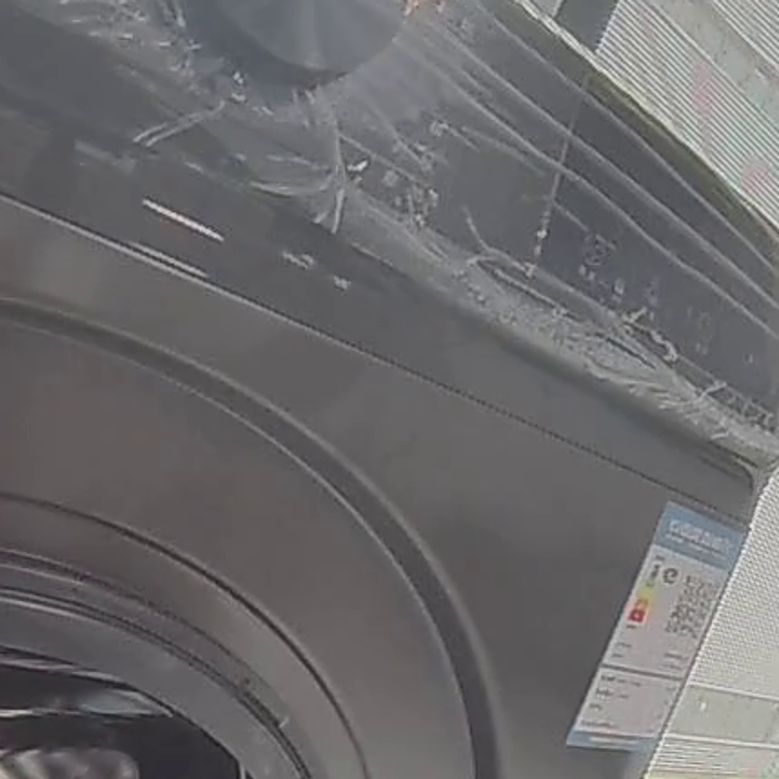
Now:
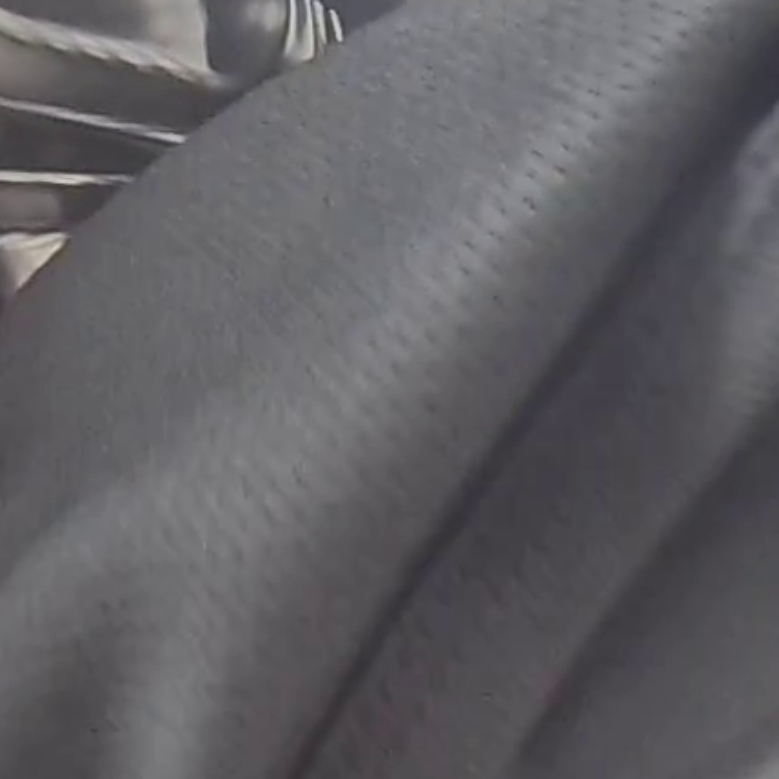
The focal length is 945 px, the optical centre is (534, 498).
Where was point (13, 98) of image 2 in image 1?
out of view
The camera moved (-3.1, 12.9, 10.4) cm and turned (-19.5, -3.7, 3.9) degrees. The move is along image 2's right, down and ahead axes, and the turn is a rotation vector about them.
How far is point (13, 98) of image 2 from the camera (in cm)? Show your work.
Match in image 1: out of view, so can't triangulate
Depth ≈ 40.0 cm
